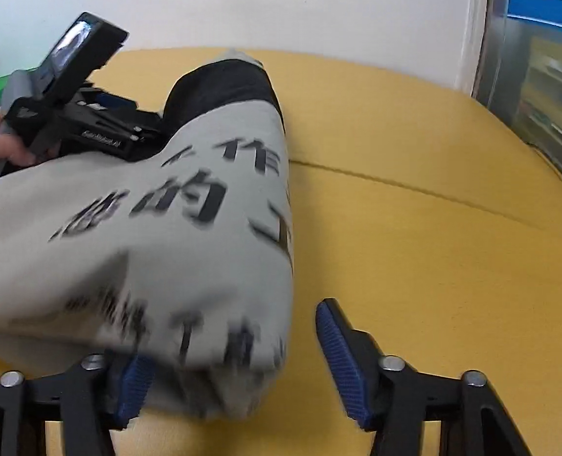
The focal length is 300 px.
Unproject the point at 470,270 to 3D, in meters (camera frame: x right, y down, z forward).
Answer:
(0.154, 0.034, 0.207)

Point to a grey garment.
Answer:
(147,258)

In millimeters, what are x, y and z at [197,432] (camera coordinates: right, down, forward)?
(-35, 95, 112)

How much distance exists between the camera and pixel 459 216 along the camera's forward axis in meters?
0.26

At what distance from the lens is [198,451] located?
4.14 inches

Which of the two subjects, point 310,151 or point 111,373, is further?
point 310,151

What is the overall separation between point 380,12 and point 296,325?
3.277 feet

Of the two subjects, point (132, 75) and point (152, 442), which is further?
point (132, 75)

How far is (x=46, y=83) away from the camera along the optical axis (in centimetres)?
15.2

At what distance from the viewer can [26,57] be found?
917 mm

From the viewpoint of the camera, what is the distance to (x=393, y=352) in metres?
0.15

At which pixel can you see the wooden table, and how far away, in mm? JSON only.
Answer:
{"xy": [440, 239], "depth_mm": 230}

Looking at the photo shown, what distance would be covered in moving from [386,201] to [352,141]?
12.5 cm

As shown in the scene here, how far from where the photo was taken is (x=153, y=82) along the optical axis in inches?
20.08

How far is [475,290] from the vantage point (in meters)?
0.19

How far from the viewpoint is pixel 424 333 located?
163 mm

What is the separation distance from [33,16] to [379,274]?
1.68 meters

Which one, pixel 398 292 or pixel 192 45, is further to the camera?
pixel 192 45

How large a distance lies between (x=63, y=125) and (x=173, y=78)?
429mm
